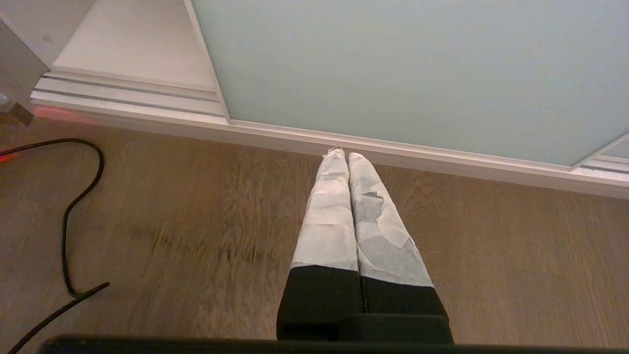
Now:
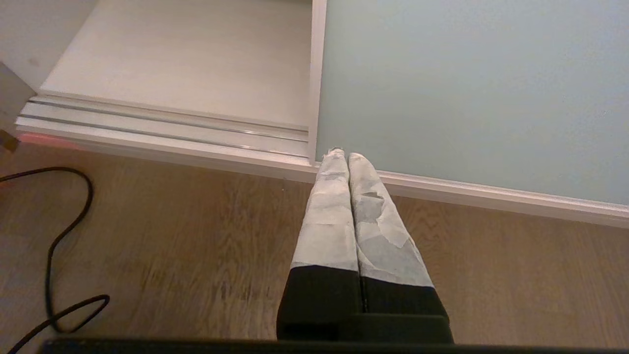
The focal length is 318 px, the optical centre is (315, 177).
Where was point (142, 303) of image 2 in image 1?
[152, 263]
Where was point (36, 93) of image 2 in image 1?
[50, 69]
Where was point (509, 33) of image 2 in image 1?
out of view
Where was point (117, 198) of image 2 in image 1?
[127, 168]
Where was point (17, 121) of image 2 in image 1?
[32, 94]
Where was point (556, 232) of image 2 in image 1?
[546, 201]
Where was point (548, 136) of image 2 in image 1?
[534, 98]
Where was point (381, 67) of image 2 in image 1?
[377, 28]
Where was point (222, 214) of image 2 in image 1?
[227, 182]
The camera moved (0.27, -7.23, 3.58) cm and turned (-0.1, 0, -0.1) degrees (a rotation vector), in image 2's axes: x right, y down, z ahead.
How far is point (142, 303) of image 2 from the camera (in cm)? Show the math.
Same point in image 1: (152, 263)
Lens distortion: small
With the camera's turn undone = (152, 263) rotated by (0.1, 0, 0.1) degrees = (152, 262)
Disparity in y = 262 - 303 = -41 px
Pixels from centre = 262 - 177 = 85 px
Depth = (focal length × move down - pixels from centre × move ahead) / disparity = (318 × (-7.23) - 85 × 3.58) / (-41) = (-2299.14 - 304.3) / (-41) = -2603.44 / (-41) = 63.5 cm
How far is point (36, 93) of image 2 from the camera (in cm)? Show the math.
Same point in image 1: (50, 69)
Lens distortion: small
With the camera's turn undone = (50, 69) rotated by (0.1, 0, 0.1) degrees = (50, 68)
Disparity in y = 68 - 93 = -25 px
Pixels from centre = 68 - 177 = -109 px
Depth = (focal length × move down - pixels from centre × move ahead) / disparity = (318 × (-7.23) - (-109) × 3.58) / (-25) = (-2299.14 - (-390.22)) / (-25) = -1908.92 / (-25) = 76.4 cm
